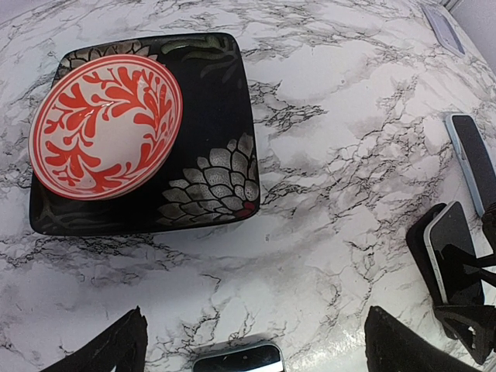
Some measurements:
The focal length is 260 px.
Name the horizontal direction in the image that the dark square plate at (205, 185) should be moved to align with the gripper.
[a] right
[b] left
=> a
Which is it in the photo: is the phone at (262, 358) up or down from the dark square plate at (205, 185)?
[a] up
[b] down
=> b
